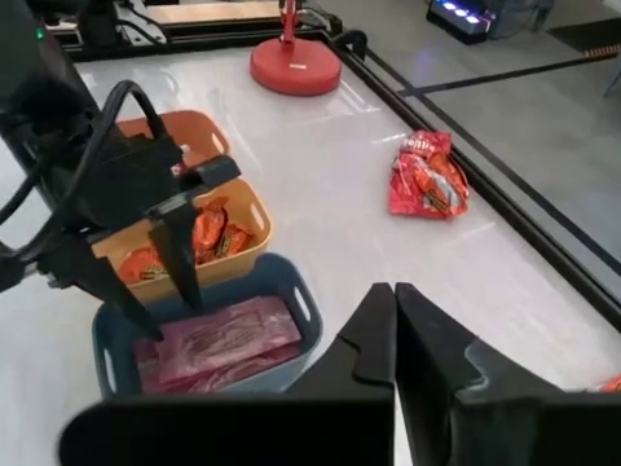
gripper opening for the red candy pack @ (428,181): 93 mm.
